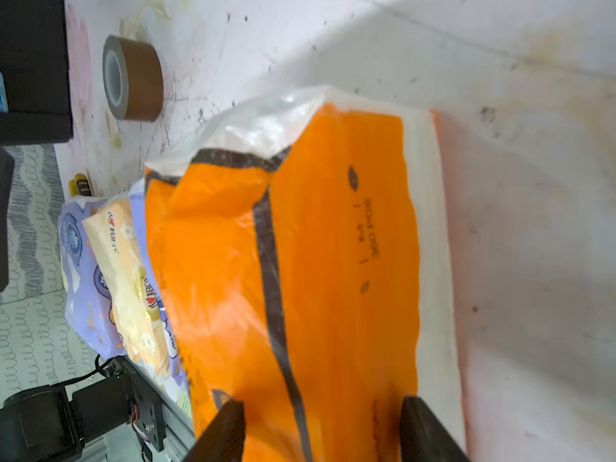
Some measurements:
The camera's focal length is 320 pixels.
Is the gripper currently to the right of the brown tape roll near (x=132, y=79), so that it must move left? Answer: yes
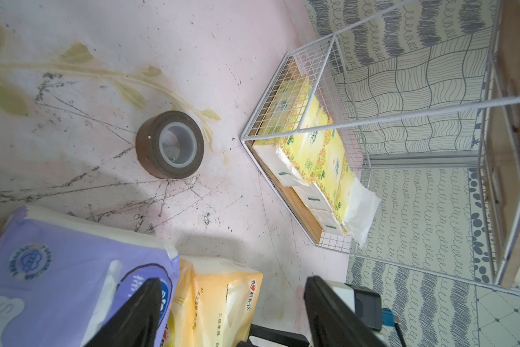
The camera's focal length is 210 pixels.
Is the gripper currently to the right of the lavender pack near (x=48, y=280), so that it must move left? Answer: yes
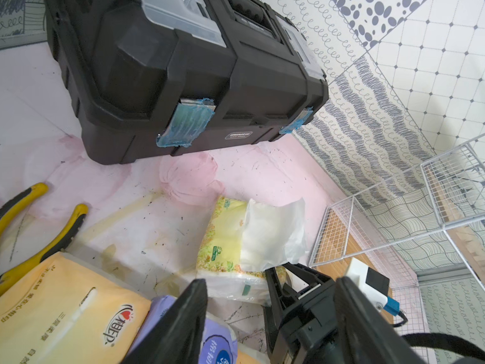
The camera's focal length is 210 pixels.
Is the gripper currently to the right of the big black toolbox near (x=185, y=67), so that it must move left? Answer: yes
